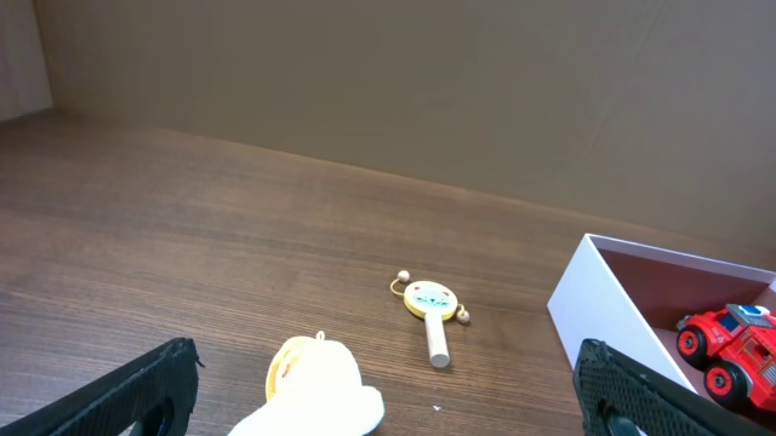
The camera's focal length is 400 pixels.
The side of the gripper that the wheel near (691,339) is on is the right.
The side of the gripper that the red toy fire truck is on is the right.
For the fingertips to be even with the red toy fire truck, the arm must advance 19 cm.
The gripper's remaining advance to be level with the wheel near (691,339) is 21 cm.
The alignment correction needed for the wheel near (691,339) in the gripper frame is 29 cm to the right and 19 cm down.
